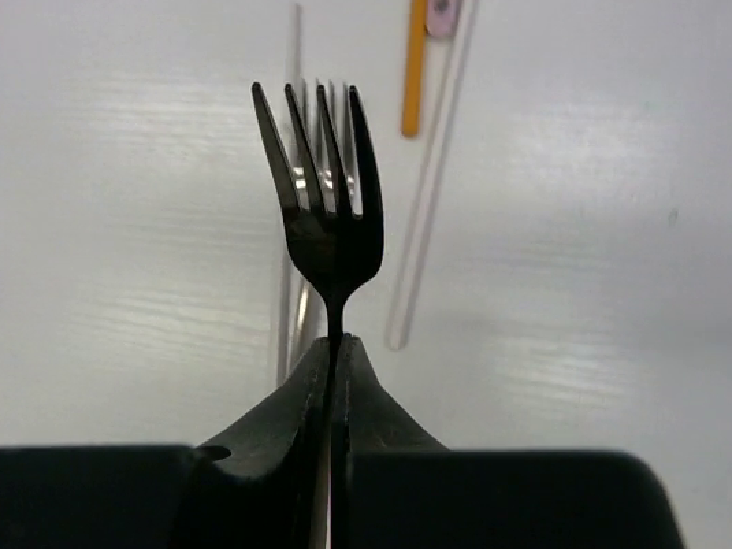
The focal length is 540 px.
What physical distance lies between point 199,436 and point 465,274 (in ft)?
0.497

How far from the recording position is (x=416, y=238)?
9.33 inches

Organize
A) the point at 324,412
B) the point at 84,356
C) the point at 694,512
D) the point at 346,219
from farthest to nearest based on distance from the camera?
the point at 84,356 → the point at 694,512 → the point at 346,219 → the point at 324,412

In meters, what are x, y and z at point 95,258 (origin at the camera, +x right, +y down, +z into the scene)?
(-0.131, -0.008, 0.258)

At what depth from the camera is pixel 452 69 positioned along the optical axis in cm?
22.5

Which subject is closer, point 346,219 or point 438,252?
point 346,219

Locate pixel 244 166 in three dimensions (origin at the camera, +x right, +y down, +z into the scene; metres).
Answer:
(-0.055, -0.048, 0.243)

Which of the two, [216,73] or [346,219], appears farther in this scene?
[216,73]

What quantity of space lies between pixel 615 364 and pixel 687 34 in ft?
0.447

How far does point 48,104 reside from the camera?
0.819 feet

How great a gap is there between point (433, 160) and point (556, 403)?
120 mm

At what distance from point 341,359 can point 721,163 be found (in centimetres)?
18.8

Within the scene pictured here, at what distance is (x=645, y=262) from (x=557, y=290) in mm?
37

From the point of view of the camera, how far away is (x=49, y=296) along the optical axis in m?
0.264

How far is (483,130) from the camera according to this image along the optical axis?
228mm

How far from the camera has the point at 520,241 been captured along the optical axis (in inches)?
9.15

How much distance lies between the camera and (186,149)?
24.5cm

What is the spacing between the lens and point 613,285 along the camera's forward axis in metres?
0.230

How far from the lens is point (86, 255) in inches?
10.17

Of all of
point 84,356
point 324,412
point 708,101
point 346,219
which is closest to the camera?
point 324,412

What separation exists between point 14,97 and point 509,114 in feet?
0.749

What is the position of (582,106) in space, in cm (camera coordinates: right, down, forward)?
(8.8, -6.9, 22.2)
